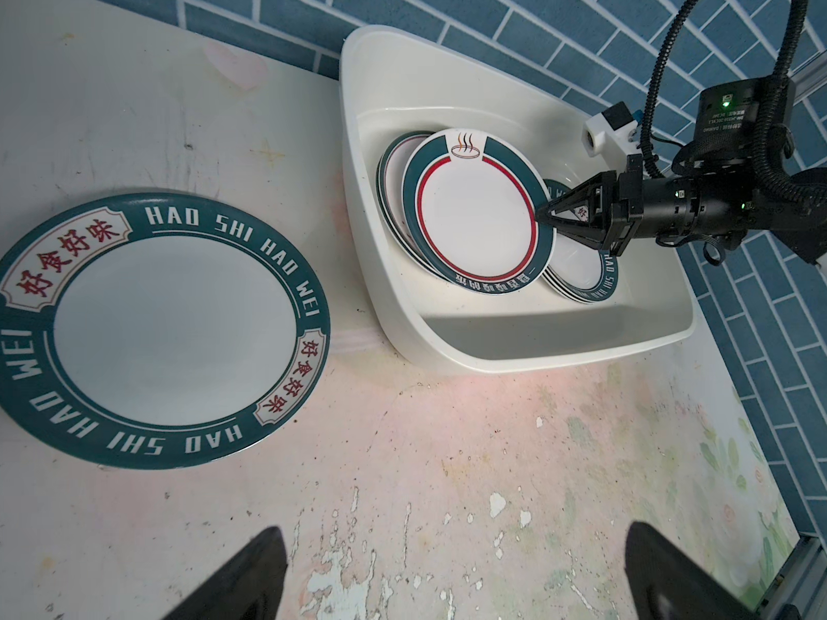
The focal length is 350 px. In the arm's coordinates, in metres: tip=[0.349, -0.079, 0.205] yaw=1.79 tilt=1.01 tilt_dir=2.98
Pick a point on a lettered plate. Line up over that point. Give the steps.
Lettered plate: pixel (153, 327)
Spot straight below the gripper: (309, 525)
Error right in the picture: about -0.119 m
Error up in the picture: about 0.115 m
Picture right, in the arm's axes = (cos(yaw), sin(yaw)) = (cos(1.79), sin(1.79)) = (-0.217, 0.976)
Picture up, in the arm's axes = (-sin(yaw), cos(yaw)) = (-0.976, -0.217)
Move = error right * picture right + error up * picture up = -0.119 * (-0.217, 0.976) + 0.115 * (-0.976, -0.217) = (-0.086, -0.141) m
Target = tip + move = (0.349, -0.079) + (-0.086, -0.141) = (0.263, -0.220) m
Length of the move = sqrt((-0.086)^2 + (-0.141)^2) = 0.165 m
Already lined up (within 0.02 m)? 0.165 >= 0.02, so no
